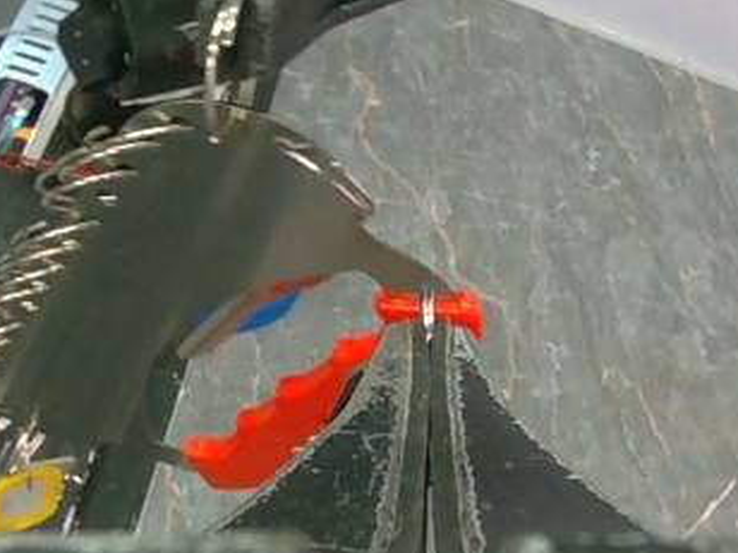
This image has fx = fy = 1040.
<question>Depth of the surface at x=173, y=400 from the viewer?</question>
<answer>The camera is 53.8 cm from the surface at x=173, y=400.</answer>
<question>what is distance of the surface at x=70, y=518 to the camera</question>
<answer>Roughly 48.9 cm.</answer>
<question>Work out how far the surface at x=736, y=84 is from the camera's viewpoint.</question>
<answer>The camera is 84.0 cm from the surface at x=736, y=84.</answer>
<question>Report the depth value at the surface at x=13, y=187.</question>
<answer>Close to 56.1 cm.</answer>
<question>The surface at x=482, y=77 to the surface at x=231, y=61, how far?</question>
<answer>That's roughly 58.7 cm.</answer>
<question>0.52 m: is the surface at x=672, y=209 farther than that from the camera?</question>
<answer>Yes</answer>
